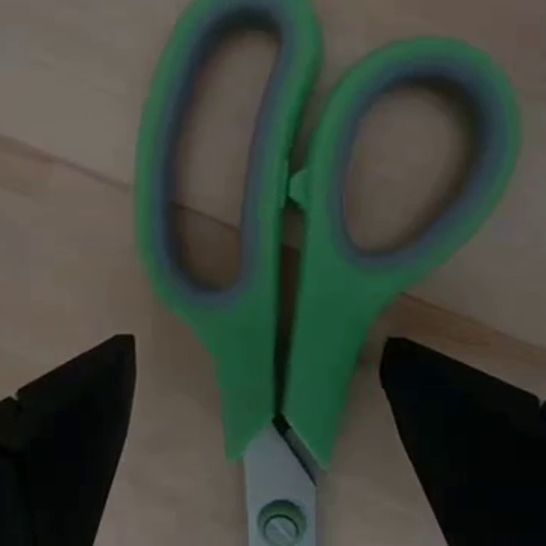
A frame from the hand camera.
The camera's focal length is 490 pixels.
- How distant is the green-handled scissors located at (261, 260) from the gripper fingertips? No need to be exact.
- About 0.03 m
